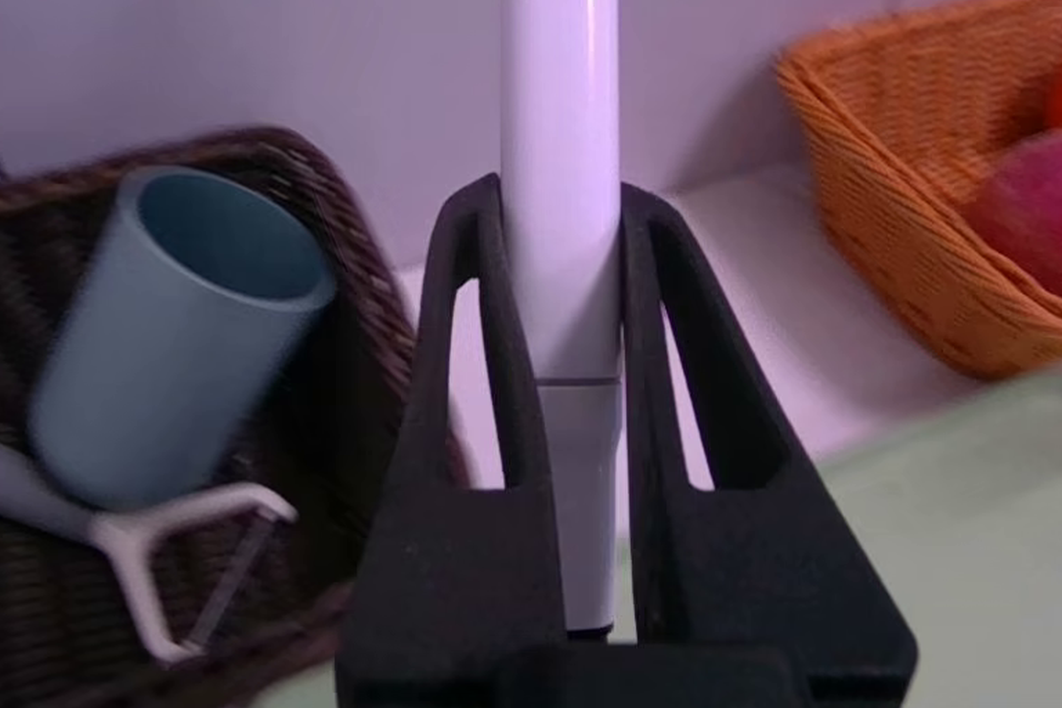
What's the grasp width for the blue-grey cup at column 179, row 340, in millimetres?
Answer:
66 millimetres
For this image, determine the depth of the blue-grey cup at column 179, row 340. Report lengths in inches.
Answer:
10.5 inches
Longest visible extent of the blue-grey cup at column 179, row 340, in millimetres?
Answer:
116 millimetres
